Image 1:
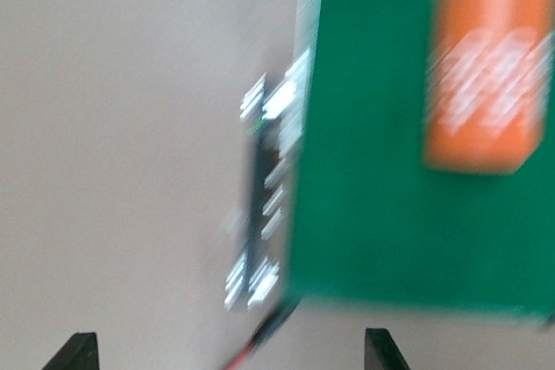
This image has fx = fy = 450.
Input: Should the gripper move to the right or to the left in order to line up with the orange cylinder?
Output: right
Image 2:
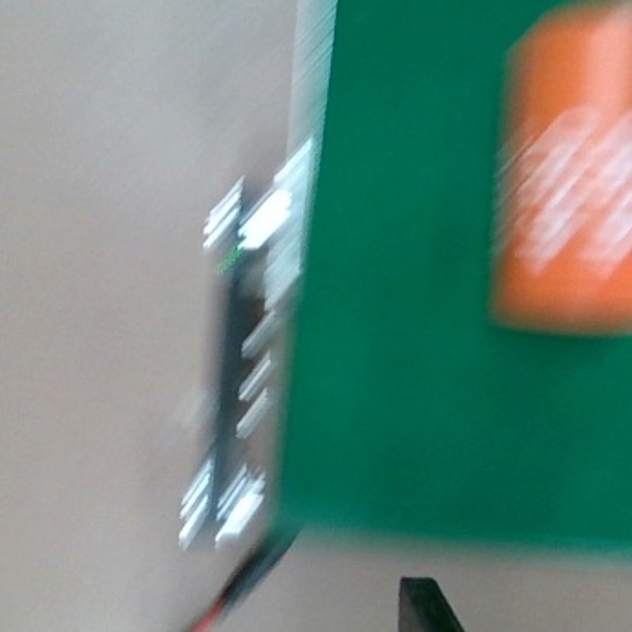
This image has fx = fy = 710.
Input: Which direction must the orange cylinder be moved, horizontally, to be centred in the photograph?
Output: left
